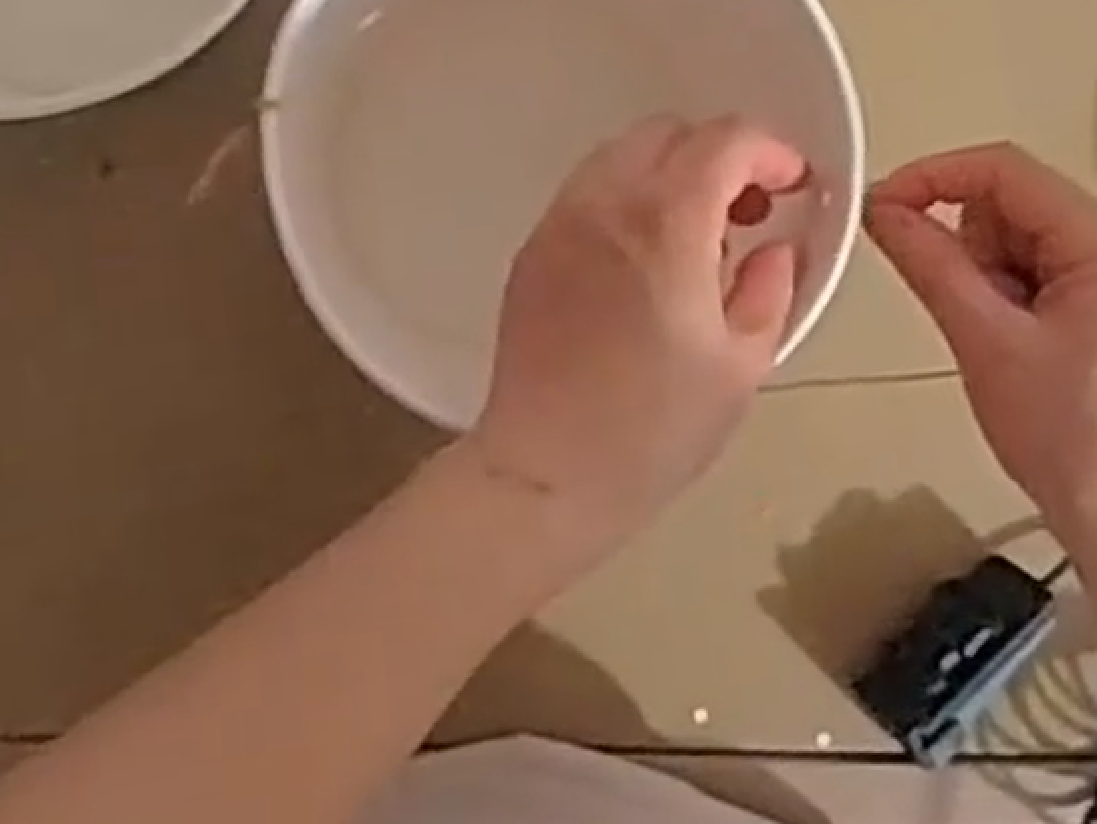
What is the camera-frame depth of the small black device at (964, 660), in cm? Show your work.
Edge pixels: (1025, 568), (885, 734)
Real size across the view: about 7.8 cm
Size in the image = sqrt((1025 - 885)^2 + (734 - 568)^2) = 217 px
Focal length: about 1510 px
Depth = focal length * real size / size in the image = 1510 * 7.8 / 217 = 54.3 cm
